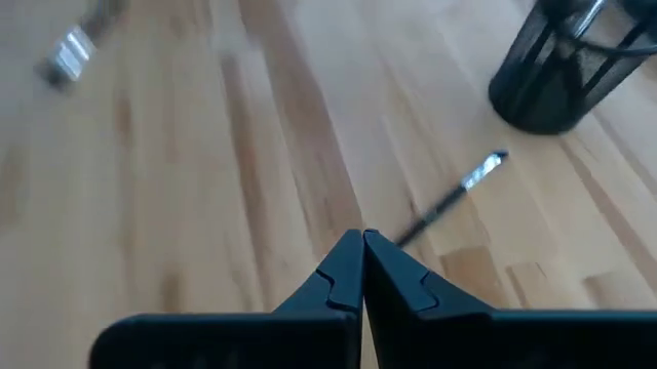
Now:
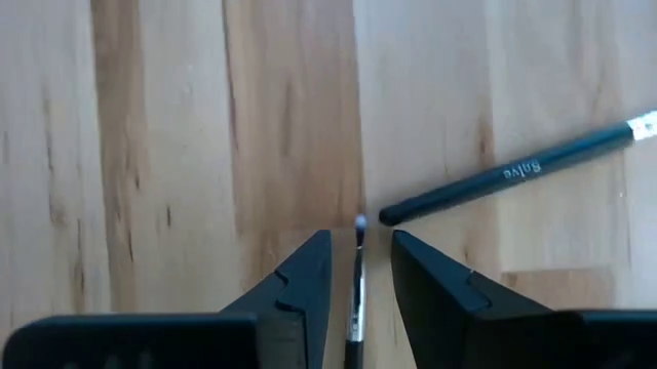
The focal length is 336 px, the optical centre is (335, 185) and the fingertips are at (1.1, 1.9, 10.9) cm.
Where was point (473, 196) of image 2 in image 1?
[414, 231]
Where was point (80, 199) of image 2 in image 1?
[244, 263]
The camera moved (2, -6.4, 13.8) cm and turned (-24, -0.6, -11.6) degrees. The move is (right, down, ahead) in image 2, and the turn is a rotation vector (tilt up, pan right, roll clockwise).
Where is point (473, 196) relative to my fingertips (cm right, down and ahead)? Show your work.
In image 1: (414, 231)
Lens distortion: small
Corrected for the turn = (414, 231) rotated by (24, 0.6, 11.6) degrees = (423, 104)
Parallax in y = 104 - 196 = -92 px
Pixels from centre = 104 - 185 = -81 px
Depth = (focal length * move down - pixels from centre * move ahead) / parallax = (336 * (-6.4) - (-81) * 13.8) / (-92) = (-2150.4 - (-1117.8)) / (-92) = -1032.6 / (-92) = 11.2 cm
Right of the camera = (x - centre x) * depth / focal length = (473 - 335) * 11.2 / 336 = 4.6 cm
Down from the camera = (y - centre y) * depth / focal length = (196 - 185) * 11.2 / 336 = 0.4 cm
Offset = (right, down, depth) - fingertips = (4.6, 0.4, 11.2) - (1.1, 1.9, 10.9) = (3.5, -1.5, 0.3) cm
Between the fingers? maybe
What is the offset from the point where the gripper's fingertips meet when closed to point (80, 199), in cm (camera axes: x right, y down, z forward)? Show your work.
In image 1: (244, 263)
Lens distortion: small
Corrected for the turn = (244, 263) rotated by (24, 0.6, 11.6) degrees = (248, 101)
Parallax in x = 248 - 80 = 168 px
Pixels from centre = 248 - 335 = -87 px
Depth = (focal length * move right - pixels from centre * move ahead) / parallax = (336 * 2 - (-87) * 13.8) / 168 = (672 - (-1200.6)) / 168 = 1872.6 / 168 = 11.1 cm
Right of the camera = (x - centre x) * depth / focal length = (80 - 335) * 11.1 / 336 = -8.4 cm
Down from the camera = (y - centre y) * depth / focal length = (199 - 185) * 11.1 / 336 = 0.5 cm
Offset = (right, down, depth) - fingertips = (-8.4, 0.5, 11.1) - (1.1, 1.9, 10.9) = (-9.5, -1.4, 0.2) cm
Between the fingers? no
